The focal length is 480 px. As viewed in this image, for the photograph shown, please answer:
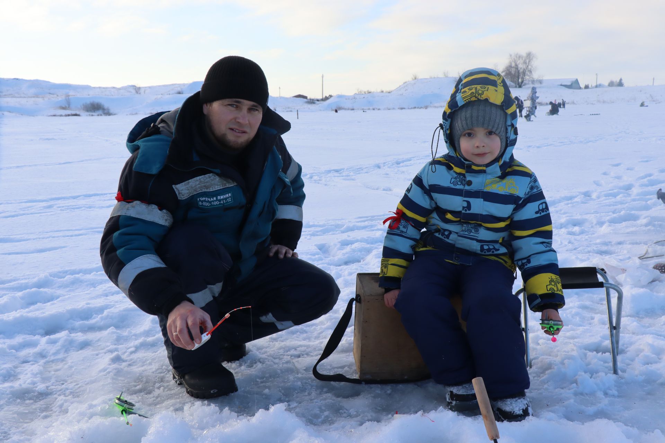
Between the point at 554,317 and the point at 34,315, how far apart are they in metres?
2.56

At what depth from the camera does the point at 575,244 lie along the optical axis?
3.73 metres

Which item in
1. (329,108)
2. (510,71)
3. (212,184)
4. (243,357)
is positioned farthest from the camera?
(510,71)

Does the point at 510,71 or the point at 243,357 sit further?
the point at 510,71

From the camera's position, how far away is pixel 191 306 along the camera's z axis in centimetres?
160

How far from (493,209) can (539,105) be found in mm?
39139

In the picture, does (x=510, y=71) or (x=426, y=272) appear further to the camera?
(x=510, y=71)

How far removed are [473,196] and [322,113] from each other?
107ft

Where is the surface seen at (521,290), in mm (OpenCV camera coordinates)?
(811, 295, 2080)

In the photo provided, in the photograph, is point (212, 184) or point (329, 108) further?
point (329, 108)

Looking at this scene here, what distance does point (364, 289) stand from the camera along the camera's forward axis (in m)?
2.09

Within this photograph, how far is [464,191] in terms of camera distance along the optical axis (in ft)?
6.83

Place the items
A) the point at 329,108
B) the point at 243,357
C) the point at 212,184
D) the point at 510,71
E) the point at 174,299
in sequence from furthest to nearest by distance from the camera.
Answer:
the point at 510,71 → the point at 329,108 → the point at 243,357 → the point at 212,184 → the point at 174,299

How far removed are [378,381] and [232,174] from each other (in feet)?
3.53

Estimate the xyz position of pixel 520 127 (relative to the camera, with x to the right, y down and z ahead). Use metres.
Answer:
(6.20, -3.10, 15.95)

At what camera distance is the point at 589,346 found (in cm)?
227

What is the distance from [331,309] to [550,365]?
1.01 meters

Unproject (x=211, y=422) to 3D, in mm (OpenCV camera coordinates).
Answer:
(-404, 672, 1621)

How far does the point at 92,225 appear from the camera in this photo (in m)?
4.85

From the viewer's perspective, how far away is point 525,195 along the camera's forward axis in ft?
6.71

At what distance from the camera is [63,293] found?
3.01 meters

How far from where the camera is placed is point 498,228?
2057mm

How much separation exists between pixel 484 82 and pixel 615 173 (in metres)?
5.76
